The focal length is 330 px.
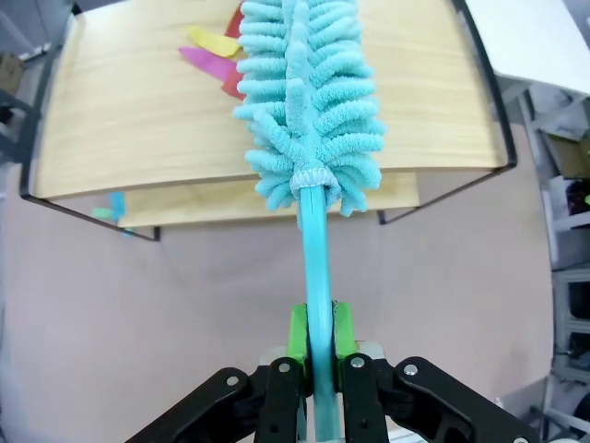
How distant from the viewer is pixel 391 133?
24.2 cm

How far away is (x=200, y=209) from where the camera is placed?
403 mm

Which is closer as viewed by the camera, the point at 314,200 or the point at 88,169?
the point at 314,200

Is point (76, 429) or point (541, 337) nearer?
point (76, 429)

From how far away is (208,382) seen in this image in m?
0.099

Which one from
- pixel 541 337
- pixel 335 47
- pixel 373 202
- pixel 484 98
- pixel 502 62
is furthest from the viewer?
pixel 502 62

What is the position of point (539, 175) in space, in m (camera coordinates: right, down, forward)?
(1.444, -0.306, 1.623)

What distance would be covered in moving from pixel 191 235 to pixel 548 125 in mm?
2080

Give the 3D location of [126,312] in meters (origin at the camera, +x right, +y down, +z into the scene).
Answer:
(-0.303, 0.151, 0.526)

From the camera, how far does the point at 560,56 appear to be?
0.726 metres

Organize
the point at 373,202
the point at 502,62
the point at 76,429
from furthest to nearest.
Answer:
the point at 502,62
the point at 76,429
the point at 373,202

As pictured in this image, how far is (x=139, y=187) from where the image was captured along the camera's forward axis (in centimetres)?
23.0

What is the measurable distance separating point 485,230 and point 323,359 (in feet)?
2.005

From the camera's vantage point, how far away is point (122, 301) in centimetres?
52.8

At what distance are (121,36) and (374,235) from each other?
0.491 meters

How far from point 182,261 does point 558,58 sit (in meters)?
1.190

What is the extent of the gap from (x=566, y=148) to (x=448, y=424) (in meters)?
2.338

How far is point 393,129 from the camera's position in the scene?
9.57 inches

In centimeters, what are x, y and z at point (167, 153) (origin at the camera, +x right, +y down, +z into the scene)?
(-9.6, -5.3, 22.8)

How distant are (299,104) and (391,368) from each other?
0.318ft

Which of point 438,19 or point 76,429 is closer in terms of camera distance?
point 438,19

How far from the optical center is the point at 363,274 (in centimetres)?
57.2

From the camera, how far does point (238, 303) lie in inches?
21.53
